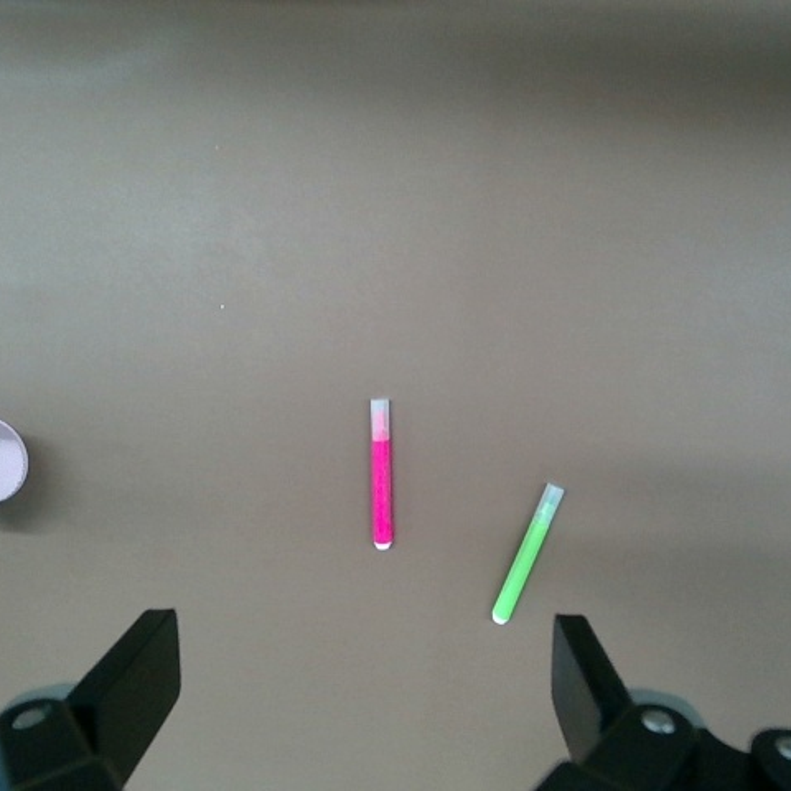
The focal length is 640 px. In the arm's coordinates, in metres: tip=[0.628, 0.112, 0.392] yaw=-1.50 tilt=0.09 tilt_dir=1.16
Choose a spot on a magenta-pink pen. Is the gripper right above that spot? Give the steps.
Magenta-pink pen: at (379, 404)
Where the gripper would land: (435, 433)
Offset right in the picture: about -0.047 m
Offset up in the picture: about 0.025 m
Picture right, in the arm's axes = (cos(yaw), sin(yaw)) = (cos(-1.50), sin(-1.50)) = (0.071, -0.997)
Picture up, in the arm's axes = (-sin(yaw), cos(yaw)) = (0.997, 0.071)
Move = offset right * picture right + offset up * picture up = -0.047 * (0.071, -0.997) + 0.025 * (0.997, 0.071) = (0.022, 0.049) m
Goal = tip + move = (0.628, 0.112) + (0.022, 0.049) = (0.650, 0.161) m
Distance to move = sqrt(0.022^2 + 0.049^2) = 0.054 m
Lined up (within 0.02 m)? 0.054 >= 0.02, so no
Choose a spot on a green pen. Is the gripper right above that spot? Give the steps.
Green pen: at (551, 498)
Where the gripper would land: (435, 433)
Offset right in the picture: about 0.099 m
Offset up in the picture: about -0.056 m
Picture right, in the arm's axes = (cos(yaw), sin(yaw)) = (cos(-1.50), sin(-1.50)) = (0.071, -0.997)
Picture up, in the arm's axes = (-sin(yaw), cos(yaw)) = (0.997, 0.071)
Move = offset right * picture right + offset up * picture up = 0.099 * (0.071, -0.997) + (-0.056) * (0.997, 0.071) = (-0.049, -0.103) m
Goal = tip + move = (0.628, 0.112) + (-0.049, -0.103) = (0.579, 0.009) m
Distance to move = sqrt((-0.049)^2 + (-0.103)^2) = 0.114 m
Lined up (within 0.02 m)? 0.114 >= 0.02, so no
